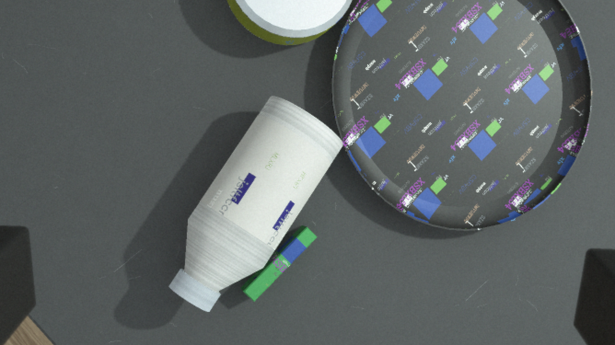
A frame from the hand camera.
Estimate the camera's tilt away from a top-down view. 12°
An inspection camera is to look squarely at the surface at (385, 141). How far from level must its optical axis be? 90°
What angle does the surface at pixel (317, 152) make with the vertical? 63°
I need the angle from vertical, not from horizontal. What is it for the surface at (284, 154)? 83°
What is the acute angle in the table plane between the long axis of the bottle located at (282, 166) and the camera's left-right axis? 56°
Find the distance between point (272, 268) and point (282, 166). 8 cm
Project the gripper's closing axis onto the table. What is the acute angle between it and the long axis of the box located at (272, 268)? 47°
